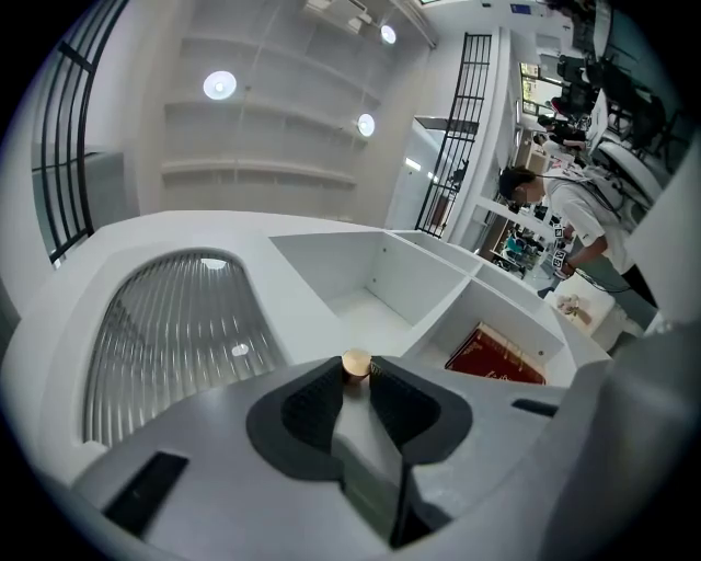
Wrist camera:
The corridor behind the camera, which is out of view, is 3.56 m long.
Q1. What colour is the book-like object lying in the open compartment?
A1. It is dark red with some gold-coloured detail.

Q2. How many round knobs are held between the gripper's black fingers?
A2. One

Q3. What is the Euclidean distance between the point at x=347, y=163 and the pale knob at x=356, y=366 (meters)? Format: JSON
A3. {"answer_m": 5.74}

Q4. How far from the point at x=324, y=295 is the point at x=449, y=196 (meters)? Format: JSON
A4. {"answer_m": 4.84}

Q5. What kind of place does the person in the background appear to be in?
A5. An indoor workspace

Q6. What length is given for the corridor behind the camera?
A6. 3.56 m

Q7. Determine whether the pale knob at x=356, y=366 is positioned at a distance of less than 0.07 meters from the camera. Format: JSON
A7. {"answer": false}

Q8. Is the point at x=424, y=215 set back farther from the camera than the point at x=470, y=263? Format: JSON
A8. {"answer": true}

